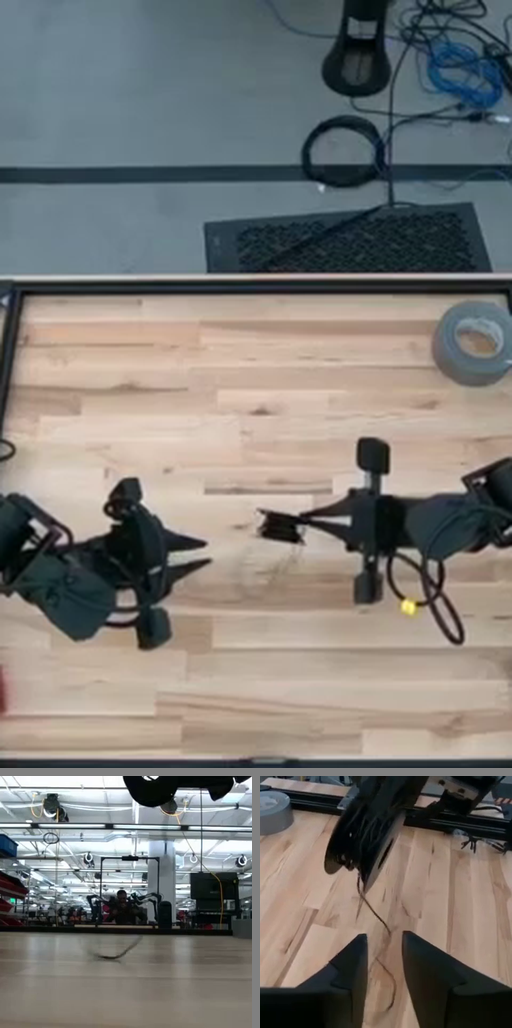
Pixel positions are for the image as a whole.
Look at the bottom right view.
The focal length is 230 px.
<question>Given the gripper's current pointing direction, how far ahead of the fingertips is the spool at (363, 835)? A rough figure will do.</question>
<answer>7 centimeters</answer>
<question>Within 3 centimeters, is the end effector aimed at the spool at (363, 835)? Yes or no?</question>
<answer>No</answer>
